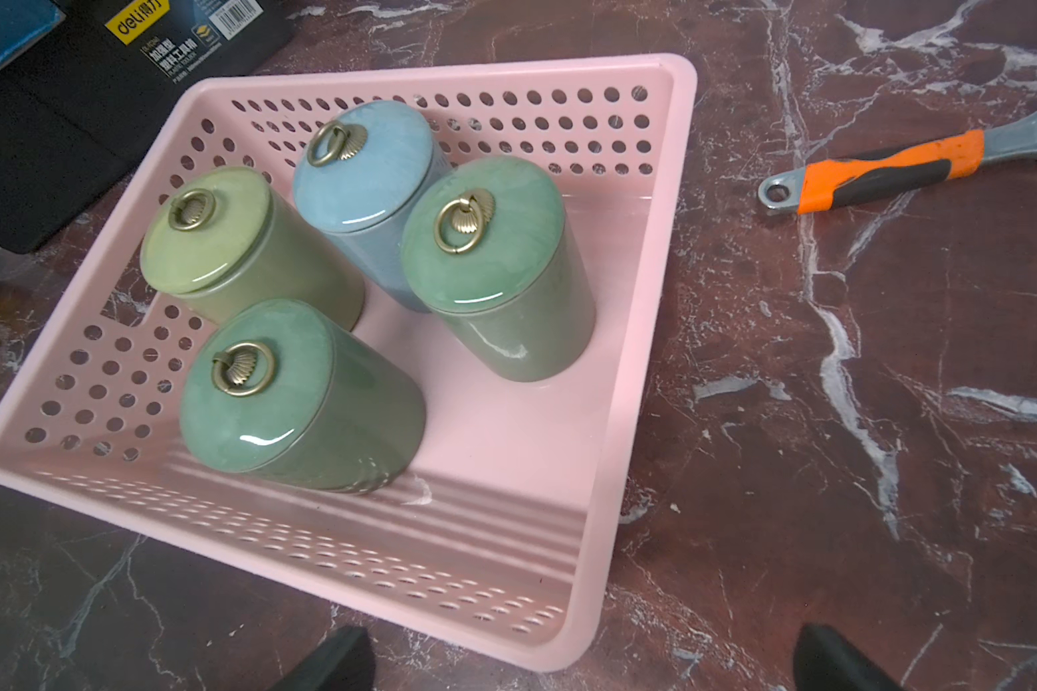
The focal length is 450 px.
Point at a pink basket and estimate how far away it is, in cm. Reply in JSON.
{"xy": [469, 555], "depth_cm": 24.5}
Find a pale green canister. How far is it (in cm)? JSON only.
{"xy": [230, 250], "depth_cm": 23.1}
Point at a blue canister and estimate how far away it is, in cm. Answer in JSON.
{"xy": [372, 161], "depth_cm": 22.3}
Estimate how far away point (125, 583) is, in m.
0.289
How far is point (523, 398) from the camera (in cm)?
26.7
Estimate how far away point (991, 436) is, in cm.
21.2
